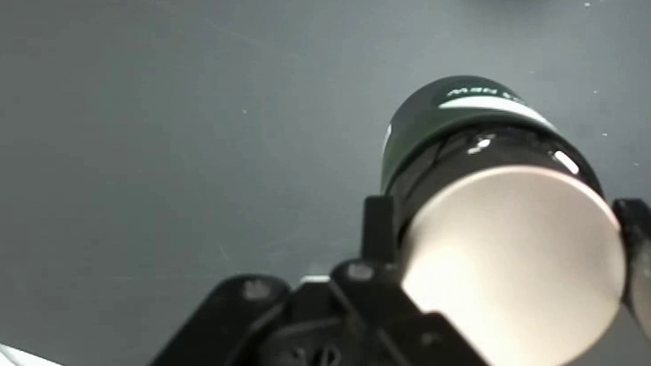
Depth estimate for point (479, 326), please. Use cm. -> I'd say 16.1 centimeters.
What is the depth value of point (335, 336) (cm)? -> It's about 11.7 centimeters away.
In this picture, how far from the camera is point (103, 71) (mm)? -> The camera is 499 millimeters from point (103, 71).
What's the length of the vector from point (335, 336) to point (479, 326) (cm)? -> roughly 5.7 centimeters
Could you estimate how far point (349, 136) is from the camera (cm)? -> 46.5 centimeters from the camera.
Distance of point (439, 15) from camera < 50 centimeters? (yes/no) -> yes
